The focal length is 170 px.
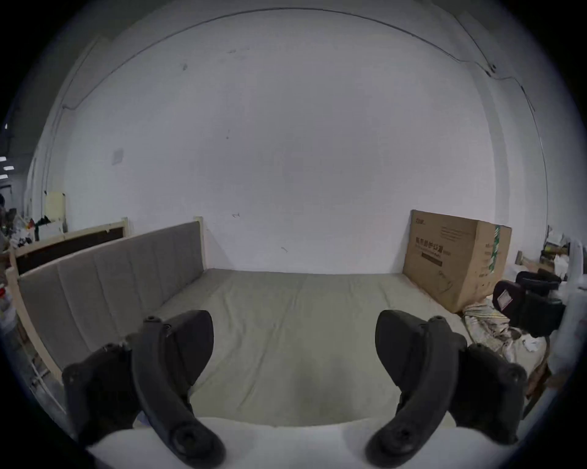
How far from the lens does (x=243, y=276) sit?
3.556ft

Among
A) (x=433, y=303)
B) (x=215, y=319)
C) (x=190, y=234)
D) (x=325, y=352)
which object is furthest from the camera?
(x=190, y=234)

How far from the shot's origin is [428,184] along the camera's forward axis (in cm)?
103.0

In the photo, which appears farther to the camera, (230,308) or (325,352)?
(230,308)

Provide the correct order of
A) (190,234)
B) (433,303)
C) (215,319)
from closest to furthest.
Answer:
(215,319) → (433,303) → (190,234)

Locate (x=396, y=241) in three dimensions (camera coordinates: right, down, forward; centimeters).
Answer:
(75.9, 4.5, 114.3)

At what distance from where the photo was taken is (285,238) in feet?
3.770

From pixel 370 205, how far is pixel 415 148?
23.35 inches

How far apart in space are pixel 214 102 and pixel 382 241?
161.3 centimetres

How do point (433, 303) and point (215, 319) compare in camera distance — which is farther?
point (433, 303)

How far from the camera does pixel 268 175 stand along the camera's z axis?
42.11 inches

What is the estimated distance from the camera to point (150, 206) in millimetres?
1102

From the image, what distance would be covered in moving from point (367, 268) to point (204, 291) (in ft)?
3.549

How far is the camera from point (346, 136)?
100.0 cm

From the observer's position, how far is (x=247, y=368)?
0.415m

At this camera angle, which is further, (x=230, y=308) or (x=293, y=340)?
(x=230, y=308)

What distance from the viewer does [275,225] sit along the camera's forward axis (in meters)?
1.133

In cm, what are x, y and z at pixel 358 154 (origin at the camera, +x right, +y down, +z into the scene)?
(42.6, -53.8, 102.4)

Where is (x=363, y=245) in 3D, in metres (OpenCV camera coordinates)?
(0.482, 0.068, 1.149)

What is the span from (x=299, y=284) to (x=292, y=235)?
321 mm

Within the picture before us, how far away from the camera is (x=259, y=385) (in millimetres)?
356

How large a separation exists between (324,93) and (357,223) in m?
0.951

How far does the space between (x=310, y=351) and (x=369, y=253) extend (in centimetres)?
85.7
